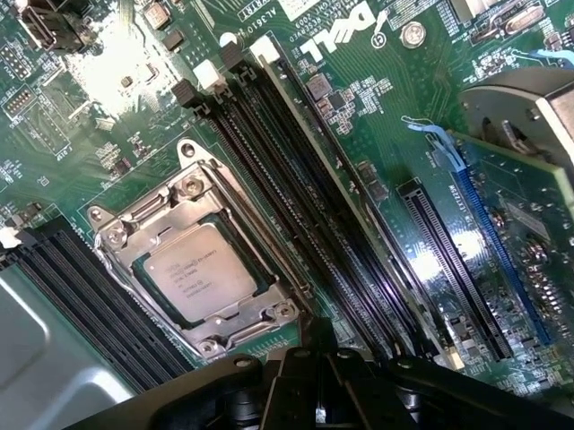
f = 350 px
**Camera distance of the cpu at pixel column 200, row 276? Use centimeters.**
15.8 cm

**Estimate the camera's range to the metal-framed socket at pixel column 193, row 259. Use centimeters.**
15.5 cm

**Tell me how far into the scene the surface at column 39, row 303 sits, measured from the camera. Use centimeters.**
18.4 cm

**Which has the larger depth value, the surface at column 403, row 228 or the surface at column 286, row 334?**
the surface at column 286, row 334

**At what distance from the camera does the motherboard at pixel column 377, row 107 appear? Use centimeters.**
13.1 cm

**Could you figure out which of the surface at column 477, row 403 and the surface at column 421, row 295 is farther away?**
the surface at column 421, row 295

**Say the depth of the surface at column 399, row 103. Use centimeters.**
13.0 cm

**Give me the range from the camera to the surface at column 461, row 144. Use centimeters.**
11.2 cm

